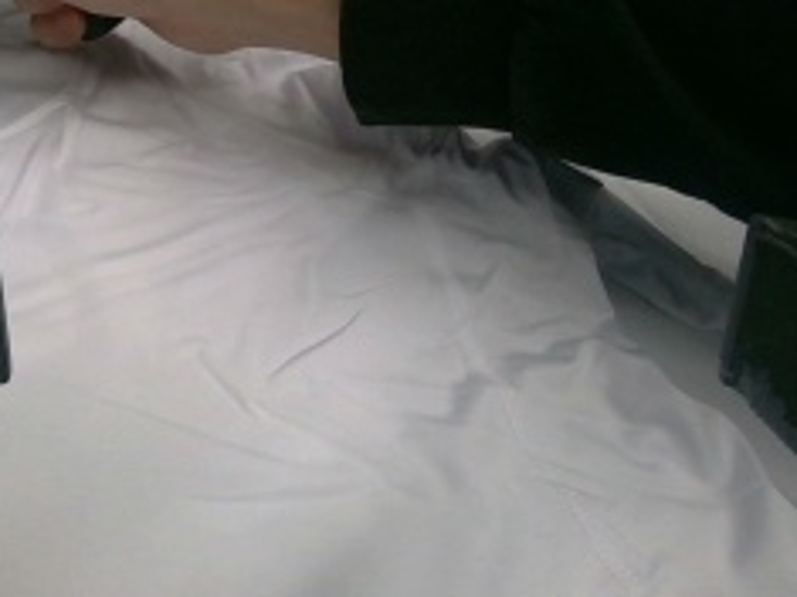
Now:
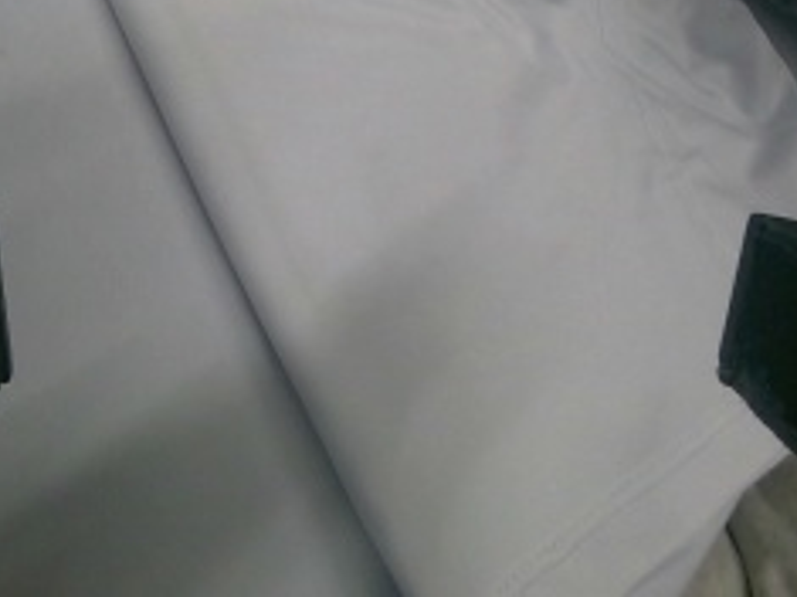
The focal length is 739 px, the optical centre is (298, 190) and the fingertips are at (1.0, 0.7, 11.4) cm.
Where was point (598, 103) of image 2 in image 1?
[532, 535]
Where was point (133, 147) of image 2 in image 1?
out of view
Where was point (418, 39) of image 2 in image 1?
[312, 527]
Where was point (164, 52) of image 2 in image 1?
out of view
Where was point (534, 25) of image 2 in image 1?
[439, 459]
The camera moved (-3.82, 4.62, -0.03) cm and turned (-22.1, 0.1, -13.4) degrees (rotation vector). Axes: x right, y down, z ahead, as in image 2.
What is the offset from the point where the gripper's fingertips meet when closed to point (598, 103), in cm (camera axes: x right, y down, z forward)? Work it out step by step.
Same point in image 1: (532, 535)
Lens distortion: small
Without the rotation = (532, 535) rotated by (22.1, -0.1, 13.4) degrees = (460, 269)
Disparity in y = 269 − 103 = 166 px
Pixels from centre = 269 − 190 = 79 px
Depth = (focal length × move down − pixels from centre × move ahead) / disparity = (739 × 4.62 − 79 × (-0.03)) / 166 = (3414.18 − (-2.37)) / 166 = 3416.55 / 166 = 20.6 cm
Right of the camera = (x − centre x) × depth / focal length = (598 − 298) × 20.6 / 739 = 8.4 cm
Down from the camera = (y − centre y) × depth / focal length = (103 − 190) × 20.6 / 739 = -2.4 cm
From the fingertips = (right, down, depth) − fingertips = (8.4, -2.4, 20.6) − (1.0, 0.7, 11.4) = (7.4, -3.1, 9.2) cm
Would closing now pinch that exact spot? no
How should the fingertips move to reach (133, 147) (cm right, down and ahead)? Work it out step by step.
Same point in image 1: out of view, so can't triangulate
Depth ≈ 14.6 cm
Right of the camera = (x − centre x) × depth / focal length = (133 − 298) × 14.6 / 739 = -3.3 cm
Down from the camera = (y − centre y) × depth / focal length = (147 − 190) × 14.6 / 739 = -0.8 cm
From the fingertips = (right, down, depth) − fingertips = (-3.3, -0.8, 14.6) − (1.0, 0.7, 11.4) = (-4.3, -1.5, 3.2) cm
Would closing now pinch that exact spot? no
